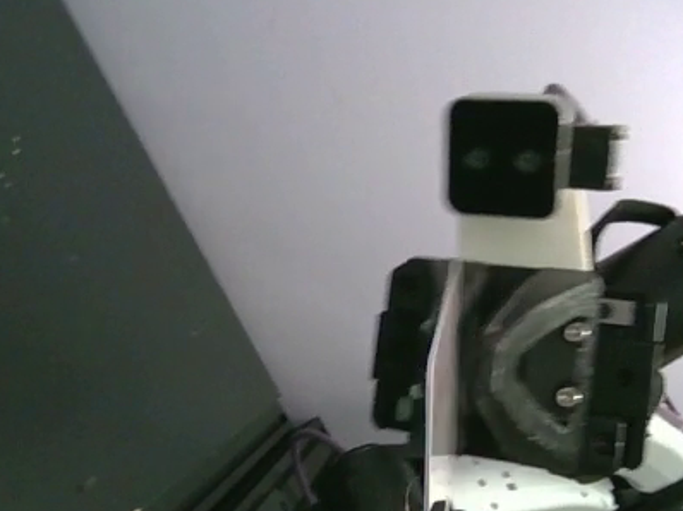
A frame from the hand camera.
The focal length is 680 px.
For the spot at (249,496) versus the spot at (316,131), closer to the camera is the spot at (249,496).
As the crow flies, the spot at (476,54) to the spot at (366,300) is 0.287 m.
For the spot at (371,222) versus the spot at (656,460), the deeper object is the spot at (371,222).
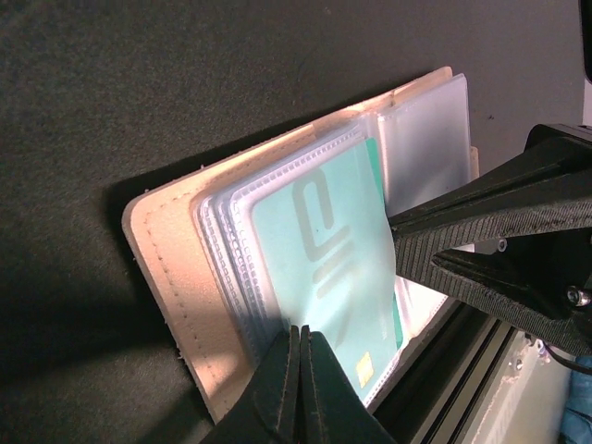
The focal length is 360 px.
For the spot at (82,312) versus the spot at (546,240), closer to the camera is the spot at (82,312).
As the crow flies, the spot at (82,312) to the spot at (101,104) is 0.039 m.
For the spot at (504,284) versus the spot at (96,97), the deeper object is the spot at (504,284).
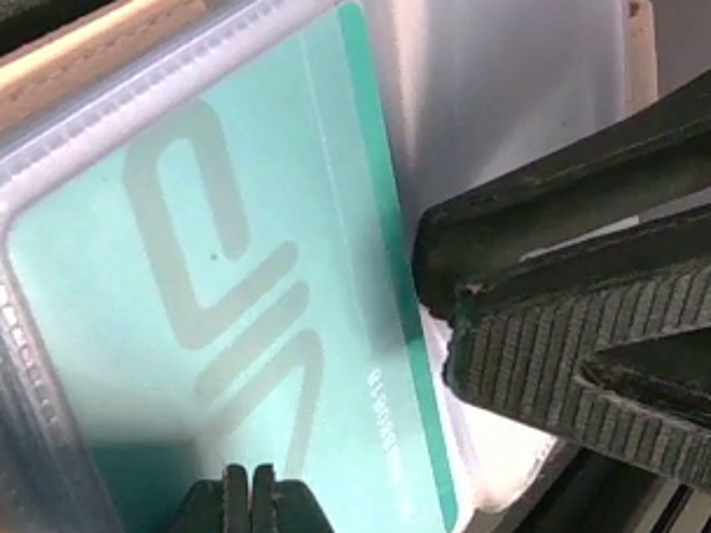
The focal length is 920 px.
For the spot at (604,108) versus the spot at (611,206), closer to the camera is the spot at (611,206).
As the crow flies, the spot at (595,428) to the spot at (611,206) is 0.030 m.
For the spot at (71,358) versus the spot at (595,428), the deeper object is the spot at (595,428).
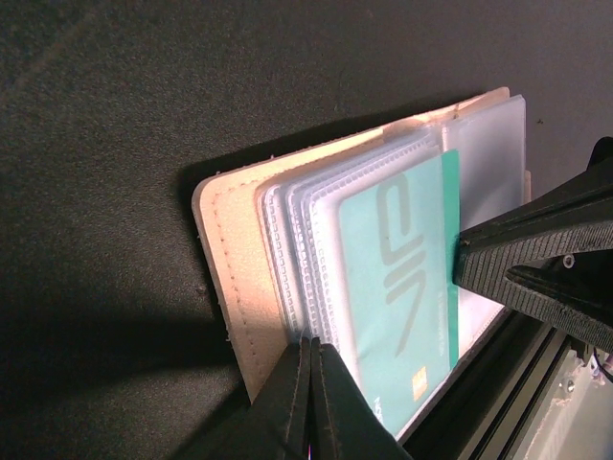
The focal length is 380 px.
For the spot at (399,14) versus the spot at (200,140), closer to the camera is the spot at (200,140).
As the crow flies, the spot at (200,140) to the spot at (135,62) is 0.018 m.
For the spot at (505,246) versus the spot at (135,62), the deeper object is the spot at (505,246).
